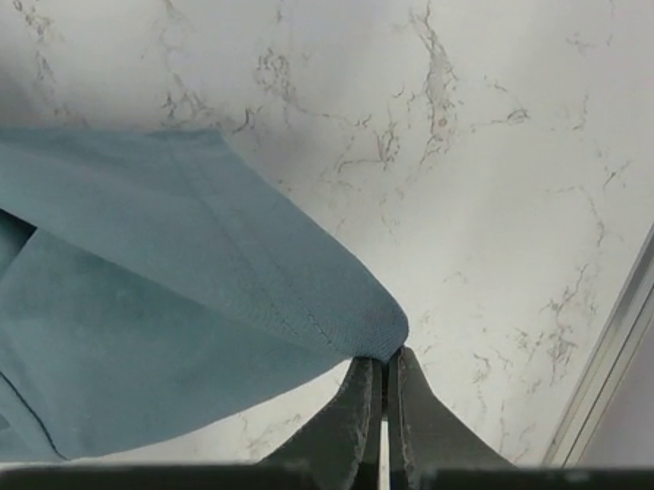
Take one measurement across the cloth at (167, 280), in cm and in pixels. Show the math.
Physical size ≈ 13.1 cm
Endpoints: (167, 133), (167, 438)
Apparent size = 438 − 133 = 305 px
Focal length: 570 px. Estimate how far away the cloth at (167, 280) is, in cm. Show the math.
Distance = focal length × physical size / apparent size = 570 × 13.1 / 305 = 24.5 cm
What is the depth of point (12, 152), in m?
0.220
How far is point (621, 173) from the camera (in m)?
0.338
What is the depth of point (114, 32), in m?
0.255
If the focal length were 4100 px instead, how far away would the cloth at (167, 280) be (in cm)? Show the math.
Distance = focal length × physical size / apparent size = 4100 × 13.1 / 305 = 176.1 cm
